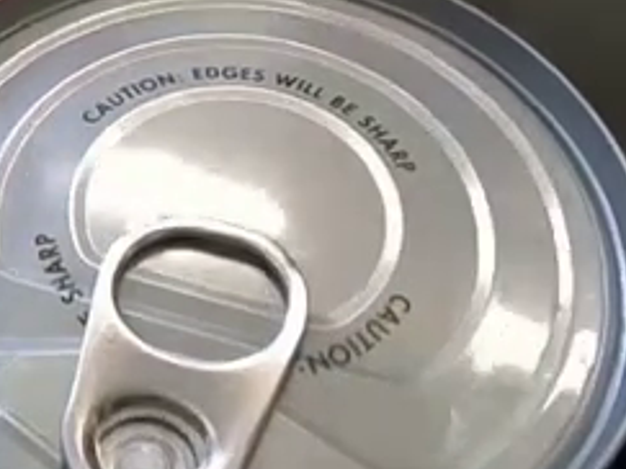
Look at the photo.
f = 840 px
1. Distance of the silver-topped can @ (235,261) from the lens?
approximately 9 cm
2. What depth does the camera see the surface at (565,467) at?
approximately 8 cm
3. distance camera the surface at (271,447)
approximately 8 cm
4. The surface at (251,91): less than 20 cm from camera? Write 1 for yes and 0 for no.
1
